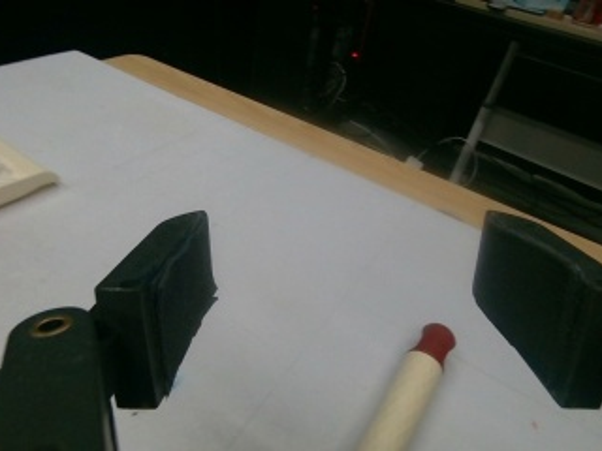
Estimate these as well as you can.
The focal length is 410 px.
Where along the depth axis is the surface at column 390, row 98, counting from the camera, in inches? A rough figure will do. 74 inches
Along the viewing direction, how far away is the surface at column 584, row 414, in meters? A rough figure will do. 0.24 meters
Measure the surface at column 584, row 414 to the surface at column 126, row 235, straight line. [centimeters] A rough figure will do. 33 centimeters
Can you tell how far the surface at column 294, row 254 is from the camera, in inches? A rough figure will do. 13 inches
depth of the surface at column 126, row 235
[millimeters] 309 millimeters
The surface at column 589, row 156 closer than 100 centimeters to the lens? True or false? False
